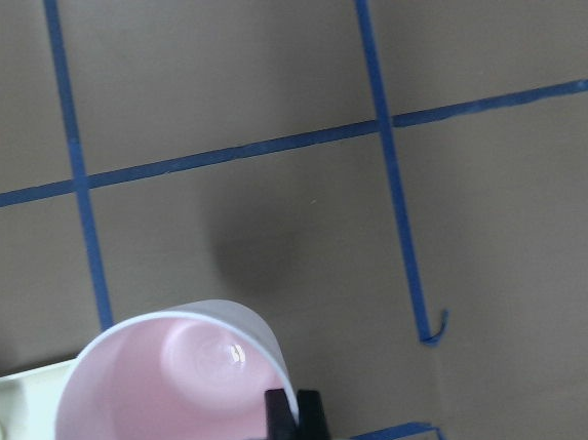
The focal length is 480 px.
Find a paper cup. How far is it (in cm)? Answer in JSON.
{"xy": [169, 387], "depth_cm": 21.8}
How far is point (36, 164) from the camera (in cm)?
36.4
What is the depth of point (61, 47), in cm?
36.6
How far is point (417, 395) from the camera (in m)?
0.376
